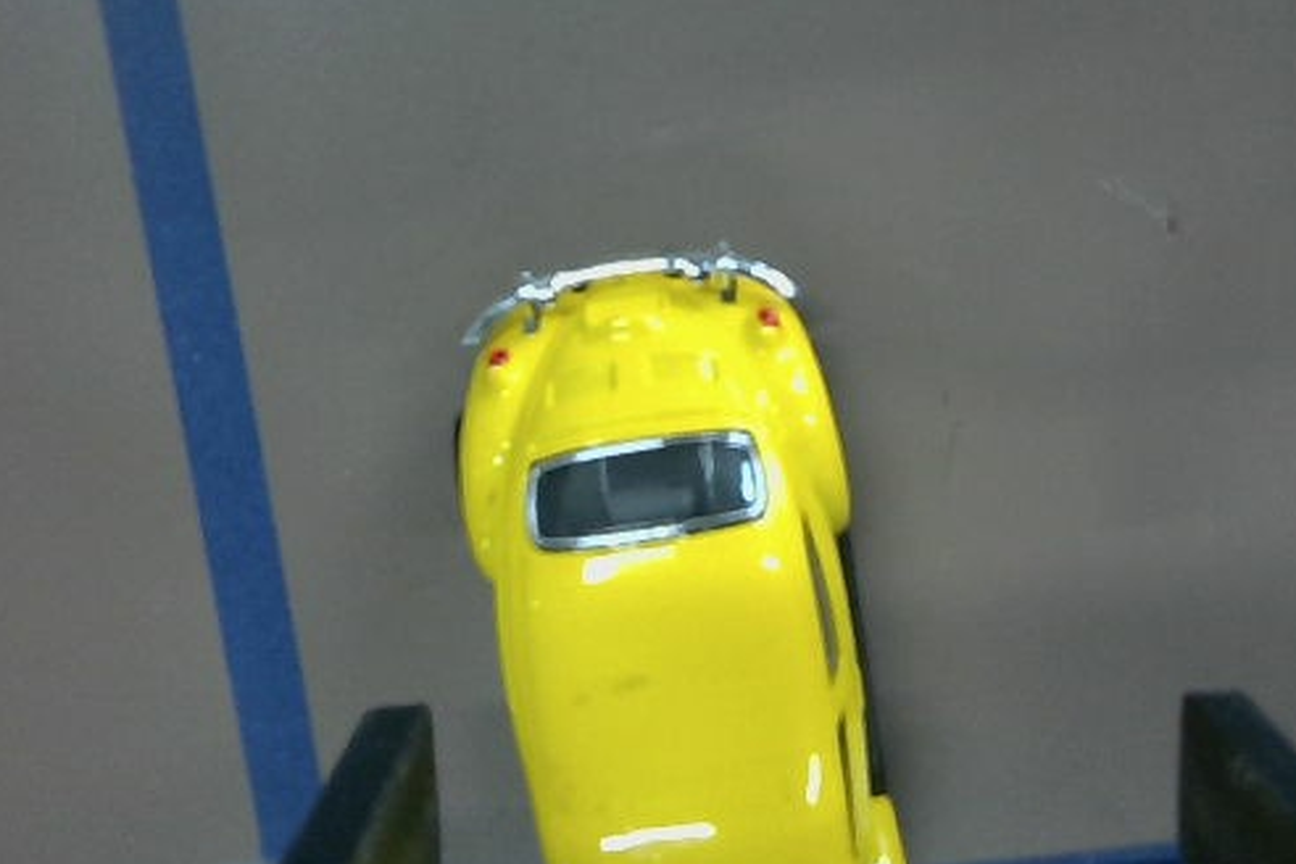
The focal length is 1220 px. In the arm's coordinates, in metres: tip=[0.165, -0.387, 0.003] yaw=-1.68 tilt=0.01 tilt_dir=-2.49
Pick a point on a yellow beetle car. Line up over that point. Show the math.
Yellow beetle car: at (654, 483)
Spot straight below the gripper: (801, 734)
Offset right in the picture ≈ -0.017 m
Offset up in the picture ≈ 0.041 m
Picture right, in the arm's axes = (cos(yaw), sin(yaw)) = (cos(-1.68), sin(-1.68)) = (-0.109, -0.994)
Picture up, in the arm's axes = (-sin(yaw), cos(yaw)) = (0.994, -0.109)
Move = offset right × picture right + offset up × picture up = -0.017 × (-0.109, -0.994) + 0.041 × (0.994, -0.109) = (0.043, 0.012) m
Target = tip + move = (0.165, -0.387) + (0.043, 0.012) = (0.208, -0.375) m
Length of the move = √(0.043² + 0.012²) = 0.045 m
Lined up before moving (within 0.02 m)? 0.045 ≥ 0.02, so no
